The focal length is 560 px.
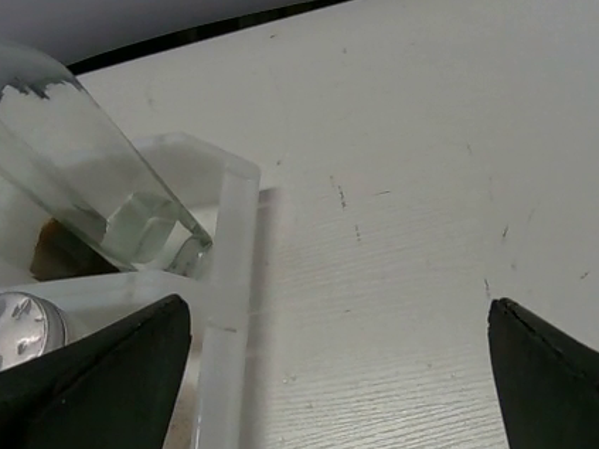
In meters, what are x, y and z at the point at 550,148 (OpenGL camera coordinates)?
(0.190, 0.058, -0.404)

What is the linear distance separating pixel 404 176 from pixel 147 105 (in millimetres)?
270

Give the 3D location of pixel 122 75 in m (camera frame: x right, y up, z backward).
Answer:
(-0.177, 0.150, -0.590)

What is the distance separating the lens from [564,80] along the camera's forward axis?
0.432 meters

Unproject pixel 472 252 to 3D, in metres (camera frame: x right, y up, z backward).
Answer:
(0.122, -0.020, -0.379)

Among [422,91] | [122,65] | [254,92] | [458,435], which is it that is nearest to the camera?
[458,435]

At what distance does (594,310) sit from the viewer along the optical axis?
33.4 cm

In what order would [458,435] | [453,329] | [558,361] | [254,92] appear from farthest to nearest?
[254,92] > [453,329] > [458,435] > [558,361]

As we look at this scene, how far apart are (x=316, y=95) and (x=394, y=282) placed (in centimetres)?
19.9

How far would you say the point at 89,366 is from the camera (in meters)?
0.100

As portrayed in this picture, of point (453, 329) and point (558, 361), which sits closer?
point (558, 361)

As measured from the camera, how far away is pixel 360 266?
1.314 feet

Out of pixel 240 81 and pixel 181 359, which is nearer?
pixel 181 359

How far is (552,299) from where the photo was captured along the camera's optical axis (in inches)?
13.61

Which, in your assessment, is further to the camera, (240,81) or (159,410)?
(240,81)

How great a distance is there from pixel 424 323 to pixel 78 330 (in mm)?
208

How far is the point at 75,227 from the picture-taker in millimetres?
366

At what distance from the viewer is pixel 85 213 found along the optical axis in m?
0.352

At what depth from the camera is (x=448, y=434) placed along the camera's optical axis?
1.063 feet

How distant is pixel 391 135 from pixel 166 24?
0.312m

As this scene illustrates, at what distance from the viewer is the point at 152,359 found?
0.416ft

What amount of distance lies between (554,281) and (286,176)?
0.224 metres
